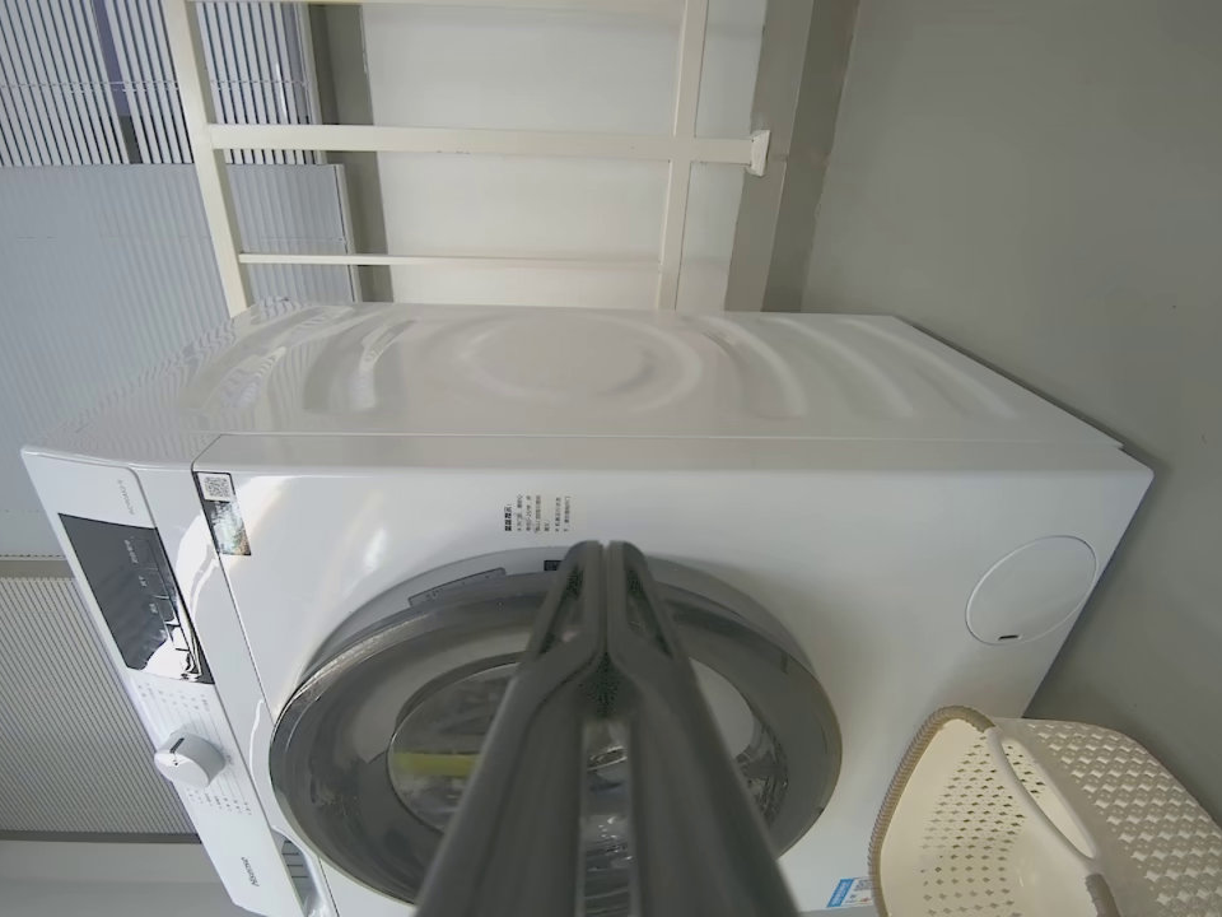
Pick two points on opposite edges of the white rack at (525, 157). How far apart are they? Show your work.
Actual size ≈ 89.1 cm
Edges: (194, 157), (765, 157)
Size in pixels = 765 - 194 = 571 px
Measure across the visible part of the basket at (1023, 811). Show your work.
Actual size ≈ 24.2 cm
Edges: (882, 811), (1204, 811)
Size in pixels = 1204 - 882 = 322 px
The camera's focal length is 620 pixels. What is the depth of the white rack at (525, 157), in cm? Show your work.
Depth = focal length × actual size / size in pixels = 620 × 89.1 / 571 = 96.7 cm
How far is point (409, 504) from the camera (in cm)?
40.5
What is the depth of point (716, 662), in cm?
41.3
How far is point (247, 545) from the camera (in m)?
0.414
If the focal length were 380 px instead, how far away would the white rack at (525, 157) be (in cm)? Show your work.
Depth = focal length × actual size / size in pixels = 380 × 89.1 / 571 = 59.3 cm
